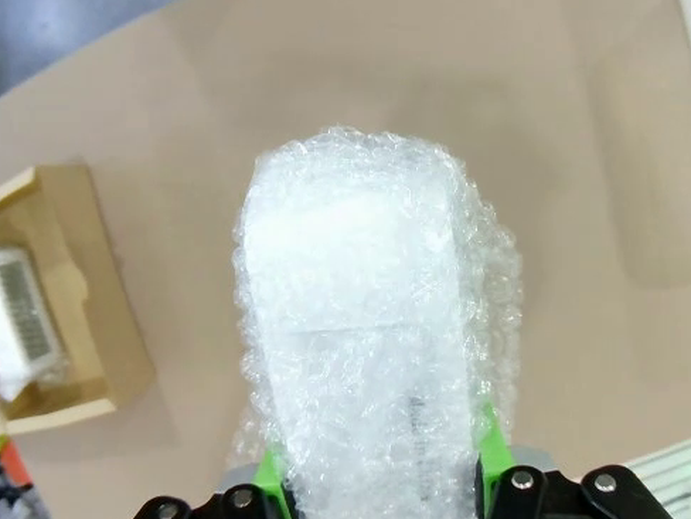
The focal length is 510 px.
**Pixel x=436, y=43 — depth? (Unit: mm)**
439 mm

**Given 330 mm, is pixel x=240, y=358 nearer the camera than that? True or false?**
false

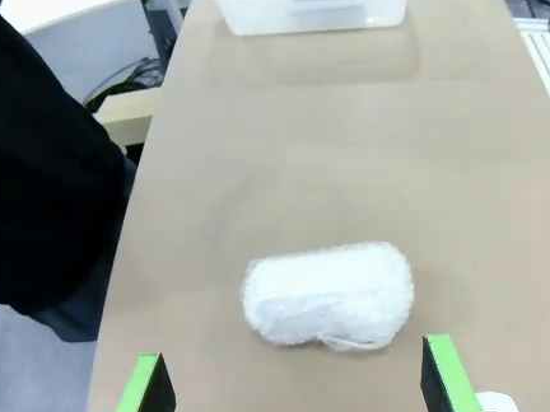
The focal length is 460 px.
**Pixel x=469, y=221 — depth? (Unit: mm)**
505 mm

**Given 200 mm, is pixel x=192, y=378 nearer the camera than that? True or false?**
false

